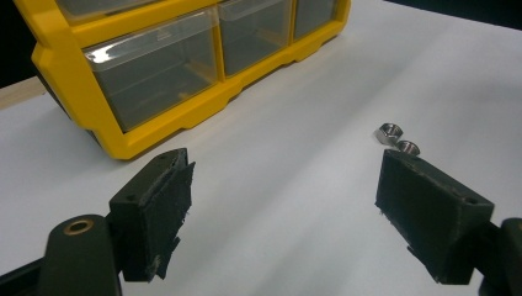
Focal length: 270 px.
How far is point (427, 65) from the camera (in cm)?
37.5
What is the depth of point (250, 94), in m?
0.325
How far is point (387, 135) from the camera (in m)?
0.267
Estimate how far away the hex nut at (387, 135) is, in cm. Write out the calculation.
Real span ≈ 2.3 cm
Endpoints: (381, 142), (397, 126)
Span in pixels = sqrt((397 - 381)^2 + (142 - 126)^2) = 23 px
Depth = focal length * real span / span in pixels = 270 * 2.3 / 23 = 27.0 cm
